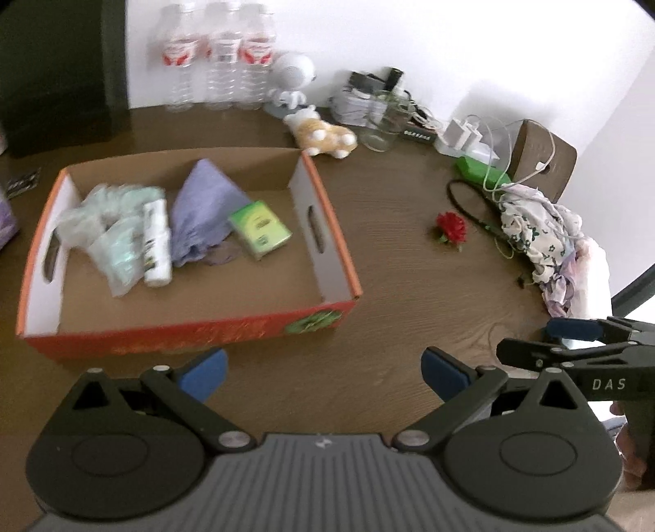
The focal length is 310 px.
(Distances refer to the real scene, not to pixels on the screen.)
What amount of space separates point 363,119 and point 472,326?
1.557 ft

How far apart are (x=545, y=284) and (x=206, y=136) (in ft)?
2.29

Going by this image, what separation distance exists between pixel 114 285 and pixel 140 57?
1.531 feet

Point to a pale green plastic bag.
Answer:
(111, 229)

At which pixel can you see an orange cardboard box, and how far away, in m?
(328, 221), 0.330 m

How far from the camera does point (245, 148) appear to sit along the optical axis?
36.1cm

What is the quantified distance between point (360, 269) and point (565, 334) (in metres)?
0.26

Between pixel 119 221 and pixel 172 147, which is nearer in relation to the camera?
pixel 119 221

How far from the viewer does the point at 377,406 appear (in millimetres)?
305

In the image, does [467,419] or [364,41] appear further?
[364,41]

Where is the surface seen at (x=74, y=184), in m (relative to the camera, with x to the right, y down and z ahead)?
(-0.334, -0.122, 0.293)

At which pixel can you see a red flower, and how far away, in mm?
(450, 227), 464 mm

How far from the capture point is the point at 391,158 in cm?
57.3

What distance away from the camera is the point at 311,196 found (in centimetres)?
37.0

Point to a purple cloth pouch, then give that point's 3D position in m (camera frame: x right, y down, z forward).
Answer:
[201,209], at (-0.141, -0.075, 0.322)

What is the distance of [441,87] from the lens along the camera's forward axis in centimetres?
63.9

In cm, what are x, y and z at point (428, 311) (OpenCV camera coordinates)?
(13.7, 4.7, 39.2)

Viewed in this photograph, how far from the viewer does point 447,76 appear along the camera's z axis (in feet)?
2.00

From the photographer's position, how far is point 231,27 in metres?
0.39

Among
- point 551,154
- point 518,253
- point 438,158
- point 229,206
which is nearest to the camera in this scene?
point 229,206

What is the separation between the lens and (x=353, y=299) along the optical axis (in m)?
0.29

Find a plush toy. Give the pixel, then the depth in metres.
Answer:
(324, 137), 0.469 metres

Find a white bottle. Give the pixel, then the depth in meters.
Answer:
(156,242), 0.291 meters
